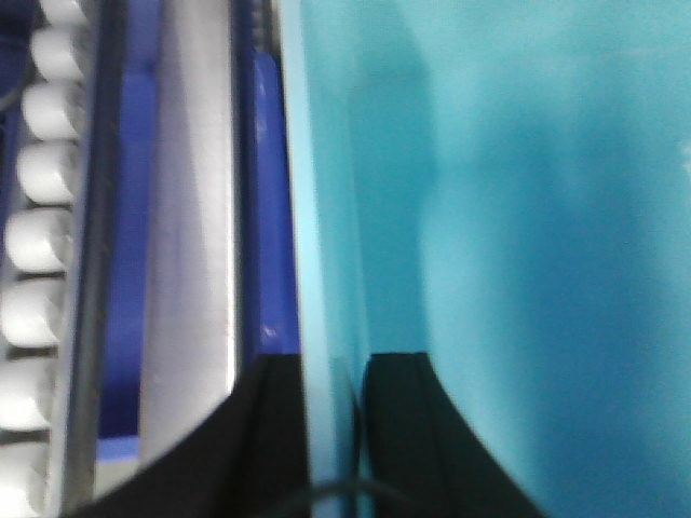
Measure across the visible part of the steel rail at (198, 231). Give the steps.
Actual size ≈ 3.4 cm
Edges: (152, 229), (234, 233)
Apparent size = √((234 − 152)² + (233 − 229)²) = 82 px
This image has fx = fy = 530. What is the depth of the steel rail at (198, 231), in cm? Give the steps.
Depth = focal length × actual size / apparent size = 530 × 3.4 / 82 = 22.0 cm
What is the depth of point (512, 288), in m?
0.201
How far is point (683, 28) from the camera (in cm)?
19.3
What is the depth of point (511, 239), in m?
0.202
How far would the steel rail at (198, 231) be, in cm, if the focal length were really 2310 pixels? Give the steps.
Depth = focal length × actual size / apparent size = 2310 × 3.4 / 82 = 95.8 cm
